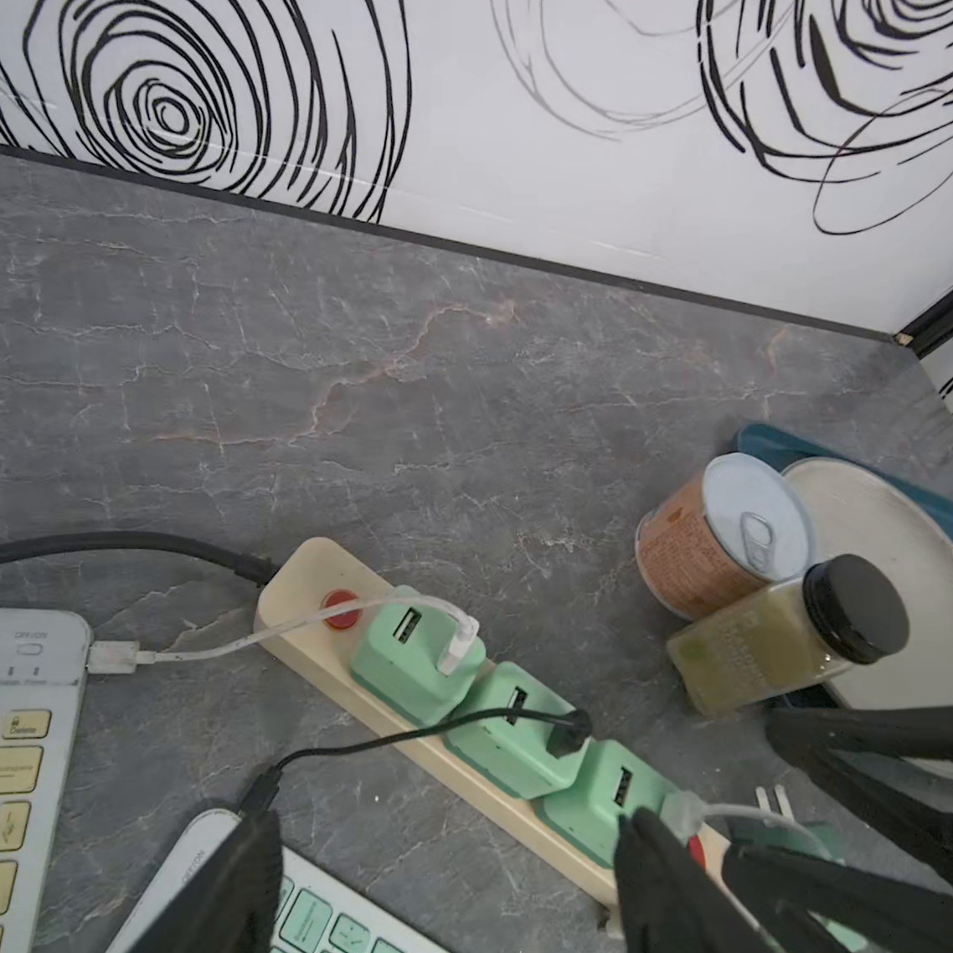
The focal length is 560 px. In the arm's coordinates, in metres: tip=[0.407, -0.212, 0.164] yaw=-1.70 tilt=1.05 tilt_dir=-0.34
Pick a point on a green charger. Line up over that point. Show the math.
Green charger: pixel (399, 651)
Spot straight below the gripper: (317, 850)
Offset right in the picture ≈ 0.009 m
Offset up in the picture ≈ 0.053 m
Picture right, in the arm's axes = (cos(yaw), sin(yaw)) = (cos(-1.70), sin(-1.70)) = (-0.129, -0.992)
Picture up, in the arm's axes = (-sin(yaw), cos(yaw)) = (0.992, -0.129)
Move = offset right × picture right + offset up × picture up = 0.009 × (-0.129, -0.992) + 0.053 × (0.992, -0.129) = (0.051, -0.016) m
Target = tip + move = (0.407, -0.212) + (0.051, -0.016) = (0.458, -0.228) m
Distance to move = √(0.051² + (-0.016)²) = 0.053 m
Lined up already (within 0.02 m)? 0.053 ≥ 0.02, so no
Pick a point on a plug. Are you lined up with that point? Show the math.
Plug: pixel (505, 748)
Spot straight below the gripper: (317, 850)
Offset right in the picture ≈ 0.047 m
Offset up in the picture ≈ 0.026 m
Picture right, in the arm's axes = (cos(yaw), sin(yaw)) = (cos(-1.70), sin(-1.70)) = (-0.129, -0.992)
Picture up, in the arm's axes = (-sin(yaw), cos(yaw)) = (0.992, -0.129)
Move = offset right × picture right + offset up × picture up = 0.047 × (-0.129, -0.992) + 0.026 × (0.992, -0.129) = (0.020, -0.050) m
Target = tip + move = (0.407, -0.212) + (0.020, -0.050) = (0.427, -0.262) m
Distance to move = √(0.020² + (-0.050)²) = 0.054 m
Lined up (within 0.02 m)? 0.054 ≥ 0.02, so no
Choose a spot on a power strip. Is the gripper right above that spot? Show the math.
Power strip: pixel (316, 651)
Spot straight below the gripper: (317, 850)
Offset right in the picture ≈ -0.013 m
Offset up in the picture ≈ 0.065 m
Picture right, in the arm's axes = (cos(yaw), sin(yaw)) = (cos(-1.70), sin(-1.70)) = (-0.129, -0.992)
Picture up, in the arm's axes = (-sin(yaw), cos(yaw)) = (0.992, -0.129)
Move = offset right × picture right + offset up × picture up = -0.013 × (-0.129, -0.992) + 0.065 × (0.992, -0.129) = (0.066, 0.005) m
Target = tip + move = (0.407, -0.212) + (0.066, 0.005) = (0.473, -0.207) m
Distance to move = √(0.066² + 0.005²) = 0.066 m
Lined up (within 0.02 m)? 0.066 ≥ 0.02, so no
